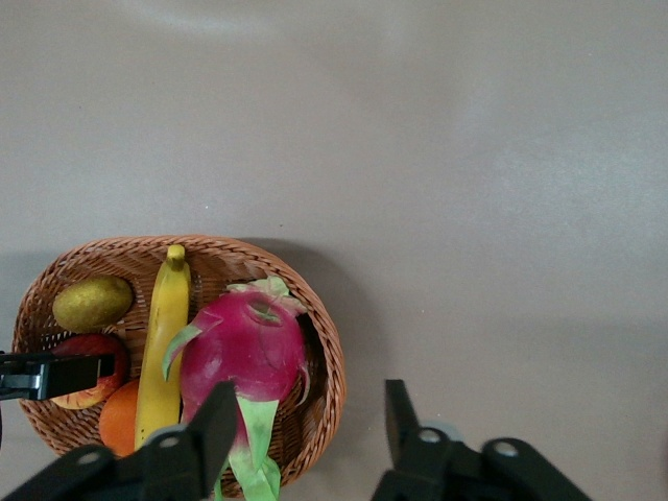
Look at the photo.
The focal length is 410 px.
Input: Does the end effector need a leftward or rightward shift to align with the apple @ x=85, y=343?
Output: left
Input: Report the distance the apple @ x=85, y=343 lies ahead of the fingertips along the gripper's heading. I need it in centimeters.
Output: approximately 23.6 cm
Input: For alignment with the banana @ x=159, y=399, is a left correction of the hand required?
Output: yes
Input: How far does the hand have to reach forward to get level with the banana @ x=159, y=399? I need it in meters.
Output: approximately 0.181 m
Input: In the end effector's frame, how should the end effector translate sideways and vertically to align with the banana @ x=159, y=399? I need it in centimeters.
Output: 14.3 cm to the left / 9.1 cm down
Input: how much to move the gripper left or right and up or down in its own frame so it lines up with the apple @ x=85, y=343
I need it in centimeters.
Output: 24.0 cm to the left / 6.0 cm down
